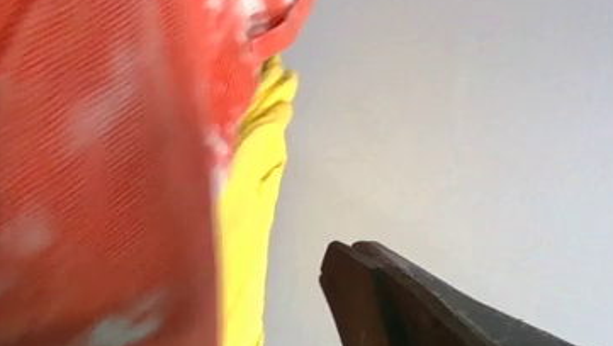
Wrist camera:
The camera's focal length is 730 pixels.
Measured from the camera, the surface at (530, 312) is 0.641 m away.
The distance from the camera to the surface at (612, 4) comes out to 0.551 m.
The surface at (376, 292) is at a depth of 0.128 m.
